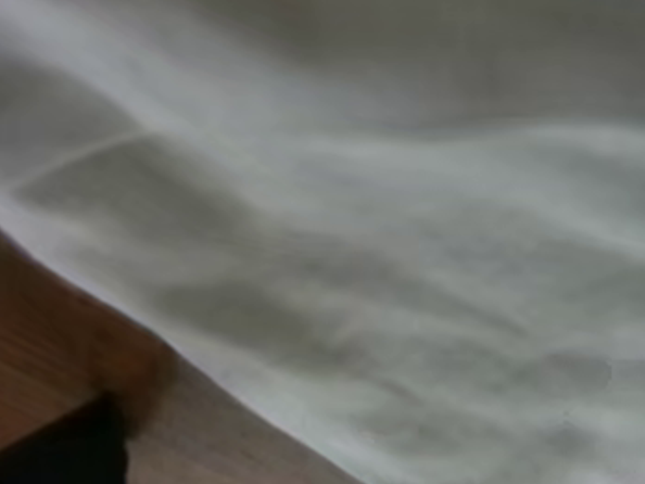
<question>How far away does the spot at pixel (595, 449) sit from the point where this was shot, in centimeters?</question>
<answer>9.7 centimeters.</answer>
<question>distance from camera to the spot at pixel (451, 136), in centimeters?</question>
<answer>6.9 centimeters.</answer>
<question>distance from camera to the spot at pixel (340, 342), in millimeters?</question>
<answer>89 millimeters.</answer>
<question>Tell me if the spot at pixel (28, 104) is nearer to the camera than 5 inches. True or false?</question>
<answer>True.</answer>
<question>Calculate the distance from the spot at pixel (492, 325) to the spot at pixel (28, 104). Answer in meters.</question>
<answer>0.064 meters.</answer>
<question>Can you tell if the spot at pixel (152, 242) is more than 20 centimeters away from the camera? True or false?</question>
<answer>False.</answer>
